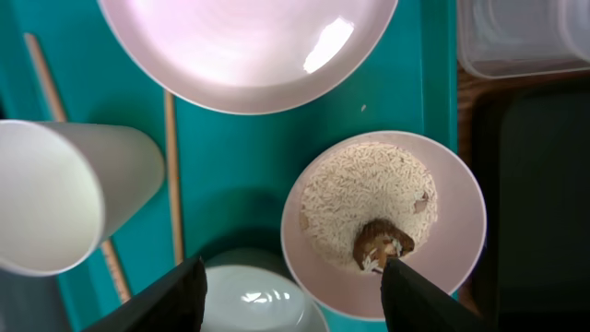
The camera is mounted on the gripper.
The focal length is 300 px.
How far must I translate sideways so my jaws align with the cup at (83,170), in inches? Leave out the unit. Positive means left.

3.9

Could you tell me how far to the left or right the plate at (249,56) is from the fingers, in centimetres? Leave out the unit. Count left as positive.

3.0

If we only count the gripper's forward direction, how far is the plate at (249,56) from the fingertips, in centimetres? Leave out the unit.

14.0

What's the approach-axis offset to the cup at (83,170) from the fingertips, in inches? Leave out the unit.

2.2

